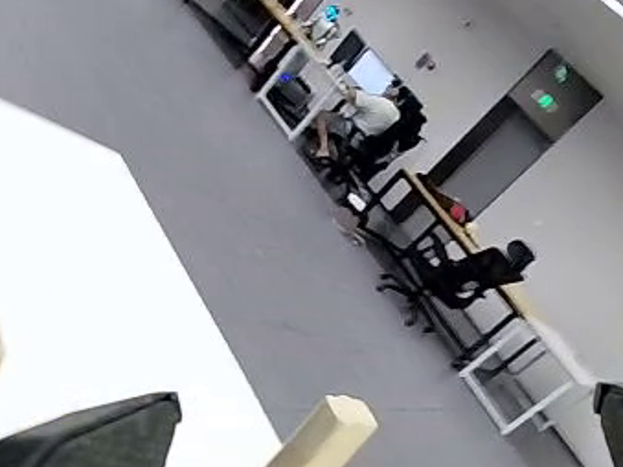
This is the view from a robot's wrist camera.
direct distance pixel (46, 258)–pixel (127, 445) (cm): 53.3
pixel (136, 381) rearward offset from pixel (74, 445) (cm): 43.9
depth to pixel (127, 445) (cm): 8.2
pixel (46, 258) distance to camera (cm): 57.1
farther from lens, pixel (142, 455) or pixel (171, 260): pixel (171, 260)
